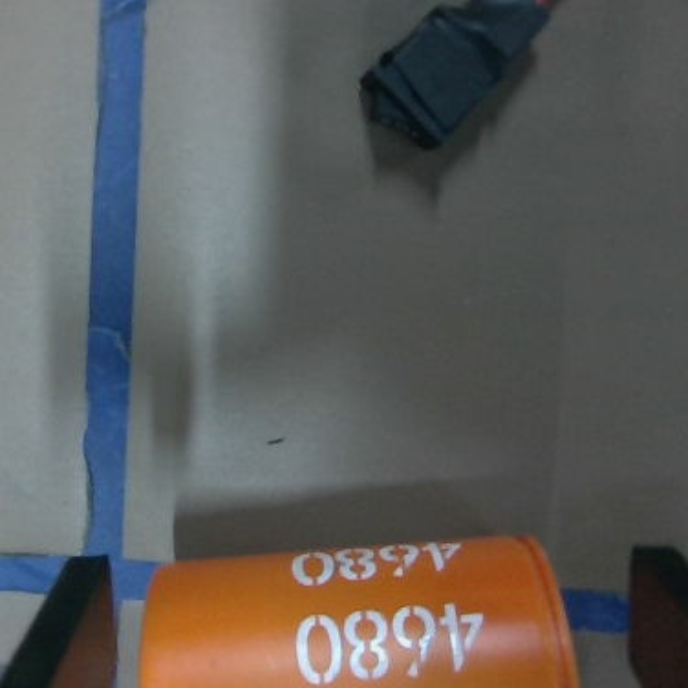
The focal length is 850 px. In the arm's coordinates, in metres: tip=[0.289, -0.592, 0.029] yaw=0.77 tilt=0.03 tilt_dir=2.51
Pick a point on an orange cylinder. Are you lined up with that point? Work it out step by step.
Orange cylinder: at (436, 621)
Going straight down, the gripper lands at: (360, 548)
Error right in the image ≈ 0.013 m
Error up in the image ≈ -0.008 m
Image right, in the arm's axes = (cos(yaw), sin(yaw)) = (cos(0.77), sin(0.77)) = (0.718, 0.696)
Image up, in the arm's axes = (-sin(yaw), cos(yaw)) = (-0.696, 0.718)
Move = error right · image right + error up · image up = 0.013 · (0.718, 0.696) + (-0.008) · (-0.696, 0.718) = (0.015, 0.003) m
Target = tip + move = (0.289, -0.592) + (0.015, 0.003) = (0.304, -0.589) m
Distance to move = √(0.015² + 0.003²) = 0.015 m
Lined up (within 0.02 m)? 0.015 < 0.02, so yes
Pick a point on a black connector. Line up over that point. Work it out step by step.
Black connector: at (425, 85)
Going straight down, the gripper lands at: (360, 548)
Error right in the image ≈ 0.014 m
Error up in the image ≈ 0.092 m
Image right, in the arm's axes = (cos(yaw), sin(yaw)) = (cos(0.77), sin(0.77)) = (0.718, 0.696)
Image up, in the arm's axes = (-sin(yaw), cos(yaw)) = (-0.696, 0.718)
Move = error right · image right + error up · image up = 0.014 · (0.718, 0.696) + 0.092 · (-0.696, 0.718) = (-0.054, 0.076) m
Target = tip + move = (0.289, -0.592) + (-0.054, 0.076) = (0.235, -0.516) m
Distance to move = √((-0.054)² + 0.076²) = 0.093 m
Lined up before the move (within 0.02 m)? 0.093 ≥ 0.02, so no
